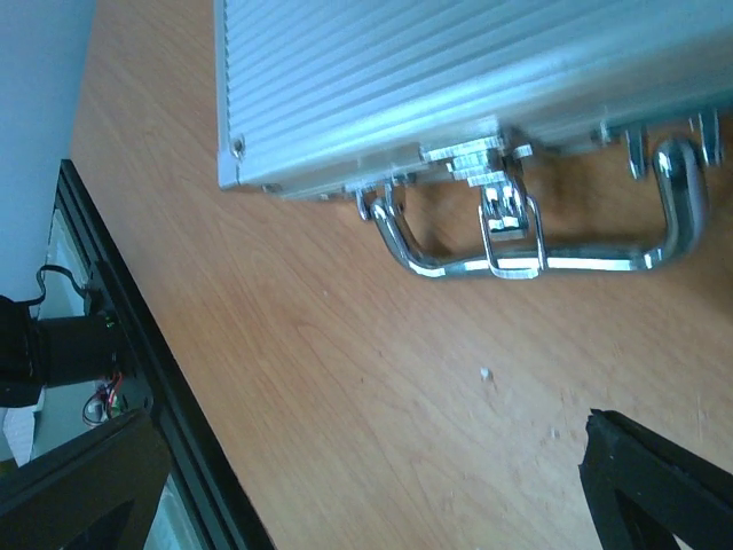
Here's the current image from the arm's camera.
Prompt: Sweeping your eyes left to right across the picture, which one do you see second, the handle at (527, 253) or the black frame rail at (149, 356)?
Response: The handle.

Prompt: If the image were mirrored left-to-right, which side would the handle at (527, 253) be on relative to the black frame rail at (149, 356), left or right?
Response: Left.

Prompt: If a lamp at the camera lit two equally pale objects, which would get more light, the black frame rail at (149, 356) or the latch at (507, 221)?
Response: The latch.

